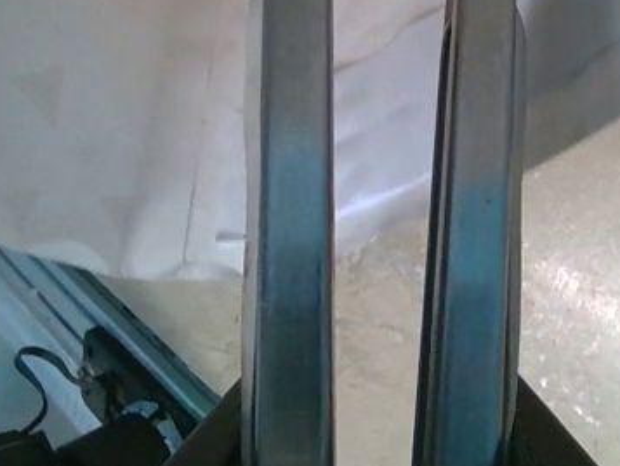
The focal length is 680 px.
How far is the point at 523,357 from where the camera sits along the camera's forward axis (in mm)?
261

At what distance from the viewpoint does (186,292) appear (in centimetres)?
41.8

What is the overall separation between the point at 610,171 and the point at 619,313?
0.163 ft

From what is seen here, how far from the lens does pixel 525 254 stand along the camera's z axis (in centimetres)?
24.9

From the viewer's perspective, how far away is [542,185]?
23.6cm

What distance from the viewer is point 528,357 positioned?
0.851 ft

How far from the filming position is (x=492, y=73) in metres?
0.08

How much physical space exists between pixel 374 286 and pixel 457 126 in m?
0.23

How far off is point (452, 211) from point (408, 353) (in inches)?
9.12

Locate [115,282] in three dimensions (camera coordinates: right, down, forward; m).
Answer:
(-0.131, 0.033, 0.480)

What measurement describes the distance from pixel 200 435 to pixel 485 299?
0.120ft

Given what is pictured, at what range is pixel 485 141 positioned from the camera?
0.08 metres

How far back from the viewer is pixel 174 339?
44.1cm

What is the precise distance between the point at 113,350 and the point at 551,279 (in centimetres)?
33.4

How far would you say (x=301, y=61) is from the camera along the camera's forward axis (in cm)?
8.1

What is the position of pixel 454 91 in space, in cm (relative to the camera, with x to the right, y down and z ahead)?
(1.8, -1.7, 8.1)

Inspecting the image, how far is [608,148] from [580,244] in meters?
0.04

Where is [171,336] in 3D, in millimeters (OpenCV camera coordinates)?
(-86, 64, 443)
